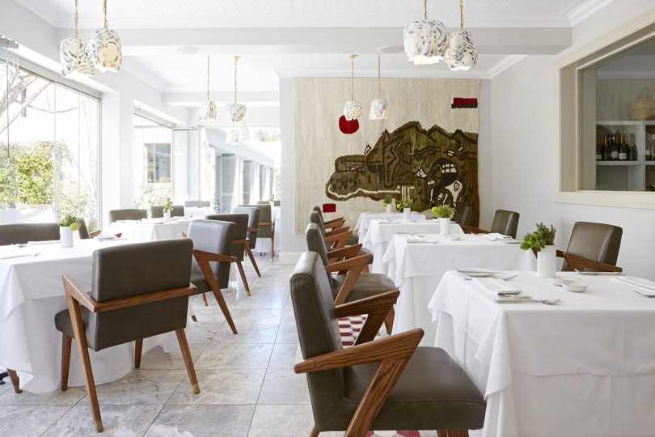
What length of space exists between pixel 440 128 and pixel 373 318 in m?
5.69

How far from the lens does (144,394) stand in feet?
8.54

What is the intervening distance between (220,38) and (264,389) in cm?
376

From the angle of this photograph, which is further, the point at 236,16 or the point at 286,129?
the point at 286,129

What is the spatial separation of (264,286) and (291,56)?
10.4ft

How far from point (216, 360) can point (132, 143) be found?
16.4ft

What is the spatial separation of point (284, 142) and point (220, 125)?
10.8 feet

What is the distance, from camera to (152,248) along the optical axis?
2318mm

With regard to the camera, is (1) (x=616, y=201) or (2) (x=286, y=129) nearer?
(1) (x=616, y=201)

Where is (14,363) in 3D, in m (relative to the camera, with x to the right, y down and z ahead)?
(-1.64, 0.76, 2.49)

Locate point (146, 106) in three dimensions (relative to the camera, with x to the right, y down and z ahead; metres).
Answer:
(-2.99, -1.85, 7.83)

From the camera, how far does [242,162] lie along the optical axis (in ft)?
40.1

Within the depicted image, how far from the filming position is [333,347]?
1537mm

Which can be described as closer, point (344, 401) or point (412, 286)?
point (344, 401)

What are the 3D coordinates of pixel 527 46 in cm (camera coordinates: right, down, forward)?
(217, -186, 514)

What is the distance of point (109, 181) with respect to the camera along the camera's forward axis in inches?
272

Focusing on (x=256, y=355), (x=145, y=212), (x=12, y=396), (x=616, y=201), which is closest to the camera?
(x=12, y=396)

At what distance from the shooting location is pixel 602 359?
157 centimetres

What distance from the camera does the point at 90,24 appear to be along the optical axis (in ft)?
16.5

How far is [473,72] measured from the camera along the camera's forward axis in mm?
7211

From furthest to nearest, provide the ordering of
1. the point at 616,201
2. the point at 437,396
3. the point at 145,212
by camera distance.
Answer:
1. the point at 145,212
2. the point at 616,201
3. the point at 437,396

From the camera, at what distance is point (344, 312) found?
205 centimetres

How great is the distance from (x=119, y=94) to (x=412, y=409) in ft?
21.9
